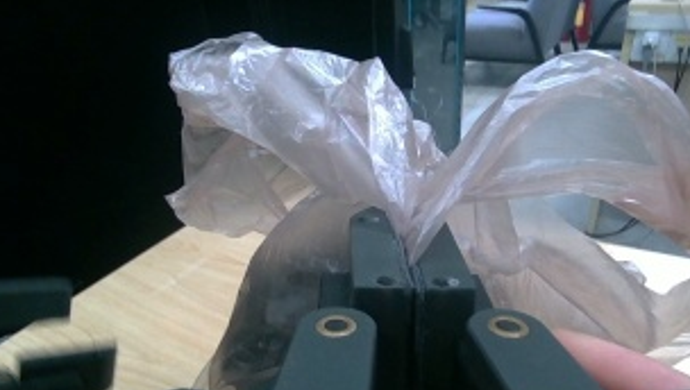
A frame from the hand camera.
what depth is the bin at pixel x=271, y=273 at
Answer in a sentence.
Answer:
I can't spot any bin.
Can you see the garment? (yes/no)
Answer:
No.
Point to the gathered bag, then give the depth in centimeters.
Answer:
x=507, y=159, 11.6 cm
